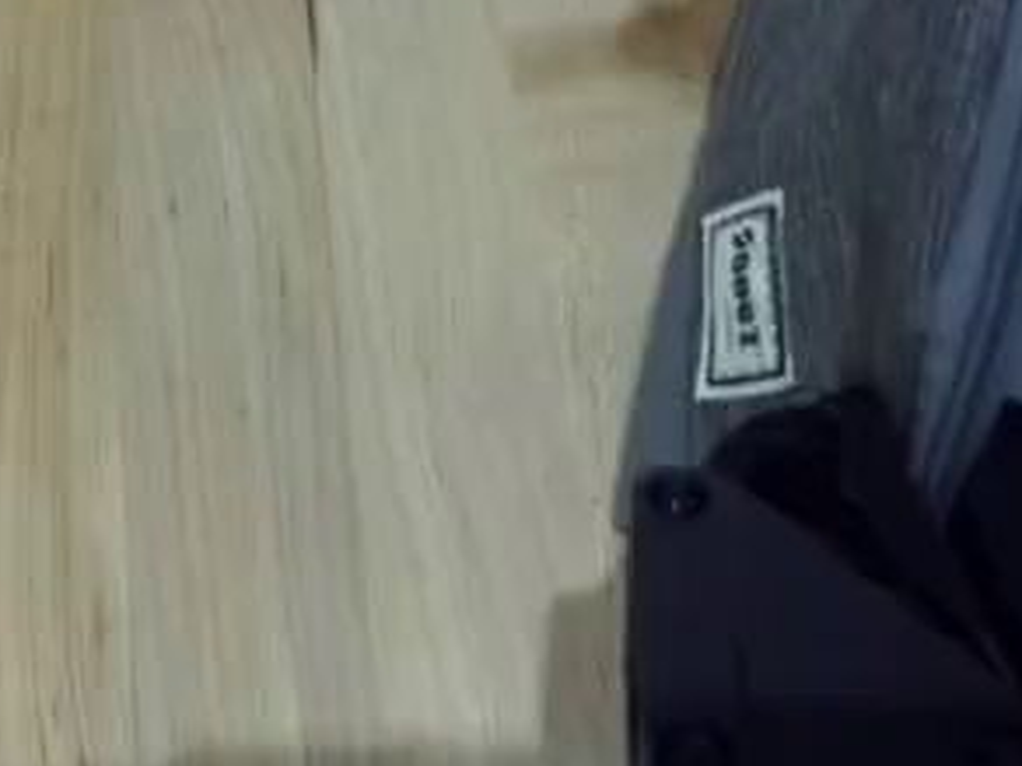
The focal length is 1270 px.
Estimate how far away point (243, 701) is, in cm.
24.3
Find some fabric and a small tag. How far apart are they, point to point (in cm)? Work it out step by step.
Fabric: at (939, 71), depth ≈ 20.4 cm
Small tag: at (743, 229), depth ≈ 22.4 cm
Offset across the image ≈ 3.8 cm
Depth offset = 22.4 - 20.4 = 2.0 cm
Straight-line distance = √(offset across the image² + depth offset²) = √(3.8² + 2.0²) = 4.3 cm
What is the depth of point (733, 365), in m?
0.221
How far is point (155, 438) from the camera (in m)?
0.262
